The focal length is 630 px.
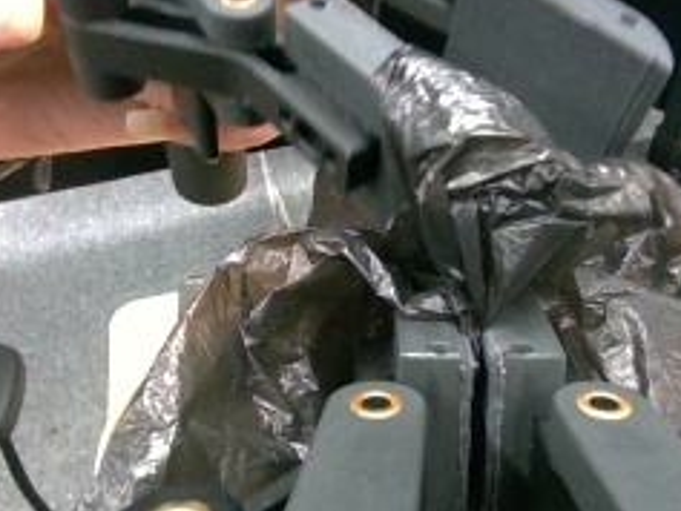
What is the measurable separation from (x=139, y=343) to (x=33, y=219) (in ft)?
4.480

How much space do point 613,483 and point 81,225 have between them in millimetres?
1825

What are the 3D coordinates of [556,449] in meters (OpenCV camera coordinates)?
(0.025, 0.022, 0.070)

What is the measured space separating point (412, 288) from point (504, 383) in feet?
0.071

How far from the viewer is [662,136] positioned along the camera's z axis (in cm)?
162.8

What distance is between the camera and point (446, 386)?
80 mm

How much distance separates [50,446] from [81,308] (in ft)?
1.183

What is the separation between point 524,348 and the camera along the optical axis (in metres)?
0.079

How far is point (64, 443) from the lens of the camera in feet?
4.062

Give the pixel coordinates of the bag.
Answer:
(596, 337)

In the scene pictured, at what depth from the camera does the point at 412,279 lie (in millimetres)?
95

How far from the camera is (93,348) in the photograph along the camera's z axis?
4.611 ft

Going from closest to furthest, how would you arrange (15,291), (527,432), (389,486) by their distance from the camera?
1. (389,486)
2. (527,432)
3. (15,291)

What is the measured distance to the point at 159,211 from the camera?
175.6cm

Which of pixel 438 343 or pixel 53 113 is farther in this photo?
pixel 53 113

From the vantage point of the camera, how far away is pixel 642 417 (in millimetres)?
67

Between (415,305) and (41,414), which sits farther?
(41,414)

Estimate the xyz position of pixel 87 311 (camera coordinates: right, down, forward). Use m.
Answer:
(-0.574, 0.129, 1.490)
